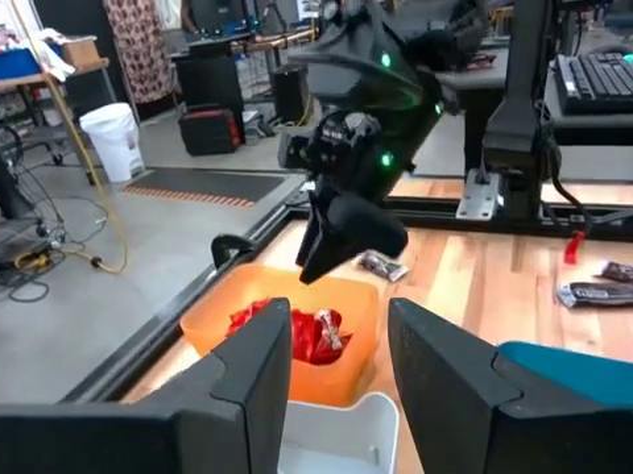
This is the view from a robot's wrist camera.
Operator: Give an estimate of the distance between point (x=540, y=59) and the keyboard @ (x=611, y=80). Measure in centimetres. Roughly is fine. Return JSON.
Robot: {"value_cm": 55}
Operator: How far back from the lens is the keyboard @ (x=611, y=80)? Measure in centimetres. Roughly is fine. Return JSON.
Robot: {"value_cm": 91}
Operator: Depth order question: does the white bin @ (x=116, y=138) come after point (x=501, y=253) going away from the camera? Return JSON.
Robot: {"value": true}
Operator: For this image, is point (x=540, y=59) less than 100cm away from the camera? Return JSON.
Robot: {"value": true}
